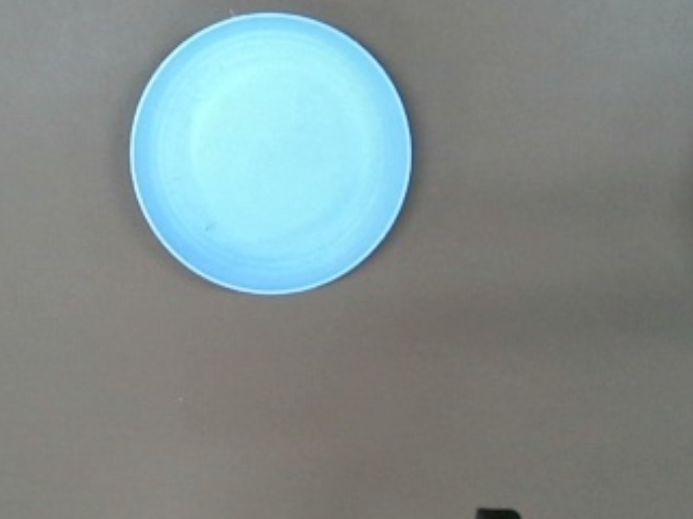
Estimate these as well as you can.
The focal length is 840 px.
est. distance the surface at (x=544, y=478) to the surface at (x=1, y=481) (centimeters): 43
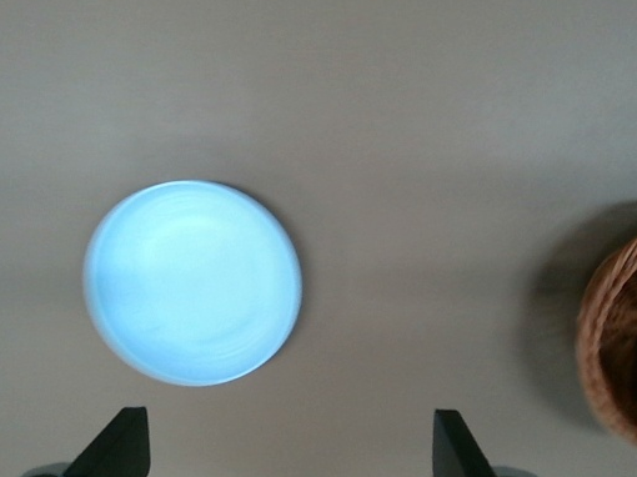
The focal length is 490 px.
est. distance the surface at (x=467, y=362) to the surface at (x=321, y=242) (centimeters): 20
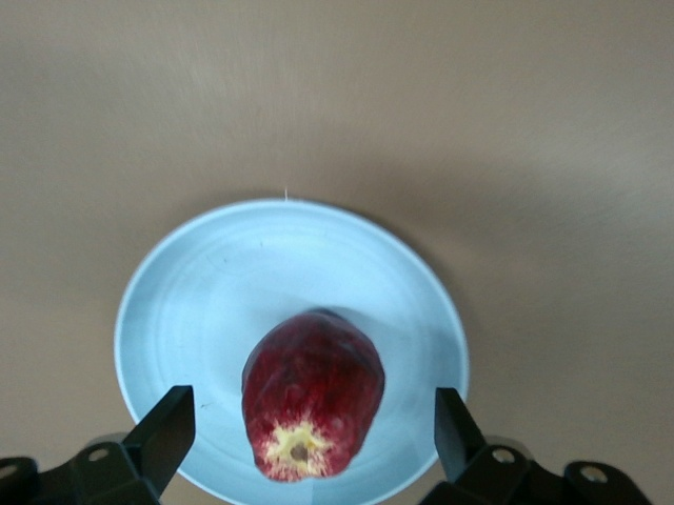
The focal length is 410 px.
est. distance the surface at (x=514, y=165) to the surface at (x=655, y=60) (centimeters): 8
